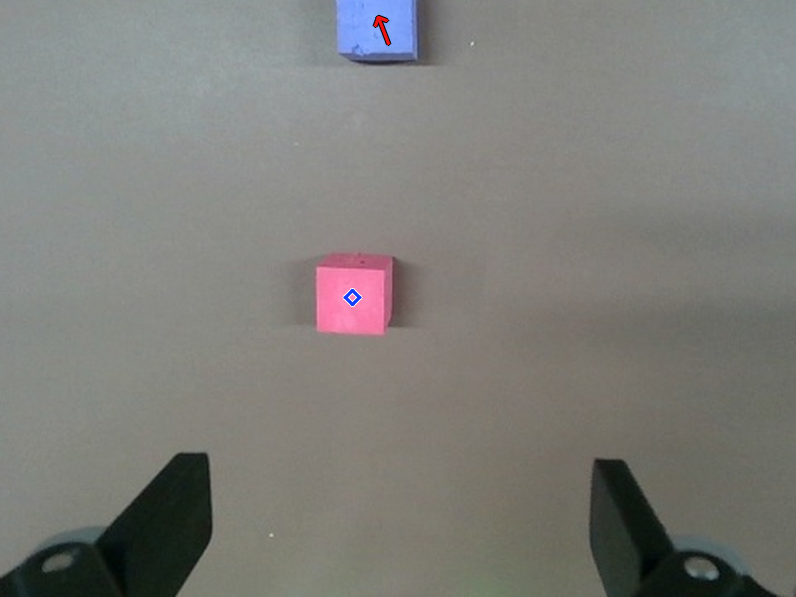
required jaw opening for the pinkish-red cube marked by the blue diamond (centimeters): 6.7
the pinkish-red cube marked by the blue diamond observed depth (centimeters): 56.0
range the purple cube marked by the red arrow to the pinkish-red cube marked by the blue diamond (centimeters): 23.3
